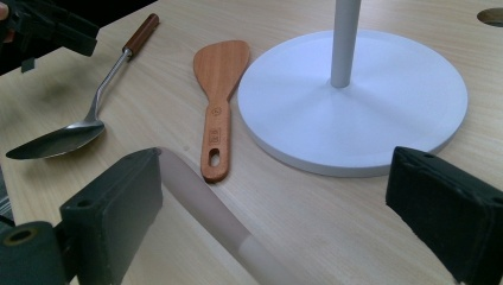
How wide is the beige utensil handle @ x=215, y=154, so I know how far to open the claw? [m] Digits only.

0.024

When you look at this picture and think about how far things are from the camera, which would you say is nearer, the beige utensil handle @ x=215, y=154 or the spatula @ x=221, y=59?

beige utensil handle

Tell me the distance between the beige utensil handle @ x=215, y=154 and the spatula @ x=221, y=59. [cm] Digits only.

14.9

